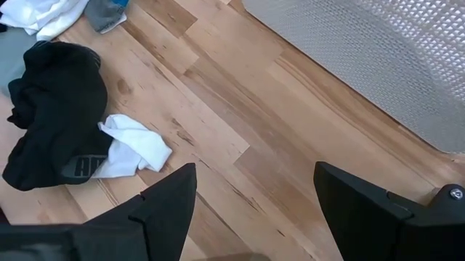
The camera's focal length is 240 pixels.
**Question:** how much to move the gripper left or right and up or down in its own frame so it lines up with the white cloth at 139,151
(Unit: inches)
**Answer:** It's 5 inches left and 3 inches down.

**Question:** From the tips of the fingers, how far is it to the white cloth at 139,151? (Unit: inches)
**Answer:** I estimate 9 inches.

